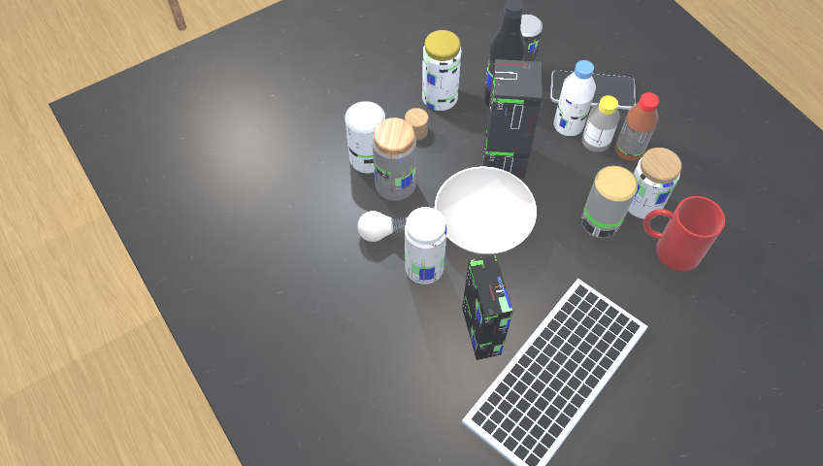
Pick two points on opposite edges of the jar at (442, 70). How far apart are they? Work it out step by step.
Real span ≈ 6.2 cm
Edges: (423, 69), (459, 71)
Span in the image = √((459 − 423)² + (71 − 69)²) = 36 px
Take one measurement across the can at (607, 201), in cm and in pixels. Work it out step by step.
Real span ≈ 6.2 cm
Edges: (589, 194), (627, 209)
Span in the image = √((627 − 589)² + (209 − 194)²) = 41 px
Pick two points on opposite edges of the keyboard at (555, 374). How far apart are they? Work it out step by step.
Real span ≈ 12.9 cm
Edges: (521, 348), (591, 403)
Span in the image = √((591 − 521)² + (403 − 348)²) = 89 px
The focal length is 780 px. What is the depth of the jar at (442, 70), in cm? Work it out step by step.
Depth = focal length × real span / span in the image = 780 × 6.2 / 36 = 134.3 cm
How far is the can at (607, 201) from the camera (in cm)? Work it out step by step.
Depth = focal length × real span / span in the image = 780 × 6.2 / 41 = 118.0 cm
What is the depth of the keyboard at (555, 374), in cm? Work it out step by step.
Depth = focal length × real span / span in the image = 780 × 12.9 / 89 = 113.1 cm
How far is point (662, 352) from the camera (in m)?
1.20
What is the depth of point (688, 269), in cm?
126.8
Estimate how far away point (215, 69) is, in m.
1.49
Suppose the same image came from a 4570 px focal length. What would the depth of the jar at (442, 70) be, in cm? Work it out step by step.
Depth = focal length × real span / span in the image = 4570 × 6.2 / 36 = 787.1 cm
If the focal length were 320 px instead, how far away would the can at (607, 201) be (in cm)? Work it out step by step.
Depth = focal length × real span / span in the image = 320 × 6.2 / 41 = 48.4 cm
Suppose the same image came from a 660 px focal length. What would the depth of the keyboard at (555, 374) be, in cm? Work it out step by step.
Depth = focal length × real span / span in the image = 660 × 12.9 / 89 = 95.7 cm
